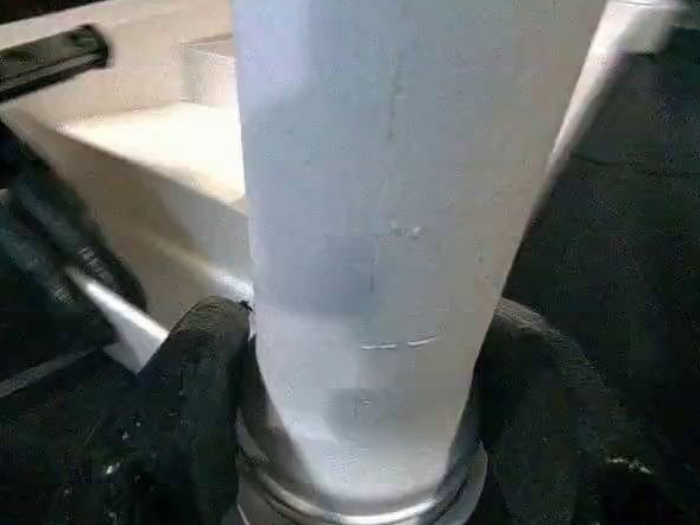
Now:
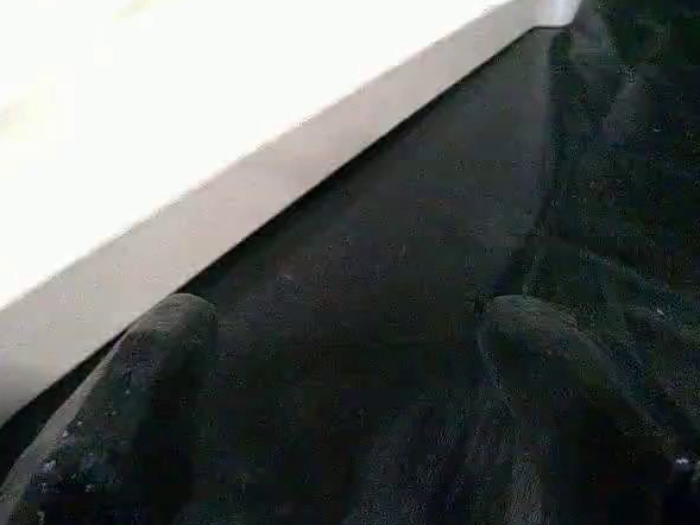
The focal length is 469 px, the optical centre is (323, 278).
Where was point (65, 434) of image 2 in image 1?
on the gripper
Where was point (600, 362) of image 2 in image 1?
on the gripper
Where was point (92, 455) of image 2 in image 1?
on the gripper
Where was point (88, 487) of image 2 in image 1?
on the gripper
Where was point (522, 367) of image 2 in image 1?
on the gripper
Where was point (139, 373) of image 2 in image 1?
on the gripper
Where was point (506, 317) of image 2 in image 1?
on the gripper
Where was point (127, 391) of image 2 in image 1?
on the gripper
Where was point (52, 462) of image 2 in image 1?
on the gripper
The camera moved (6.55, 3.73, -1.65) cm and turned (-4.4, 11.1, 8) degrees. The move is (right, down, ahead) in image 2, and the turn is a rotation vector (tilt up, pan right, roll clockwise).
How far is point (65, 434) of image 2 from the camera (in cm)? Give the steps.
Same point in image 1: it moves with the camera, so can't triangulate
Depth ≈ 6.4 cm
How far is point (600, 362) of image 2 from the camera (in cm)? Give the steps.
Same point in image 1: it moves with the camera, so can't triangulate
Depth ≈ 7.3 cm
